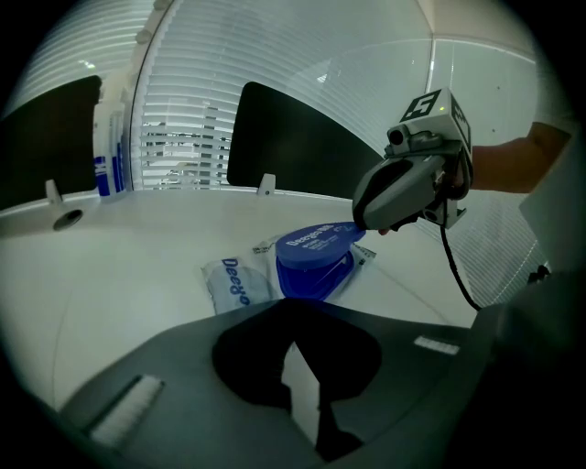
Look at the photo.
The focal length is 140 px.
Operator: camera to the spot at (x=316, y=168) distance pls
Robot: Approximately 389 mm
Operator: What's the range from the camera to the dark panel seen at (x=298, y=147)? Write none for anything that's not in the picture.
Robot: Approximately 326 mm
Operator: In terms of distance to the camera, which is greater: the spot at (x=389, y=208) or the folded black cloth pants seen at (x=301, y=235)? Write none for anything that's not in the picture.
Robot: none
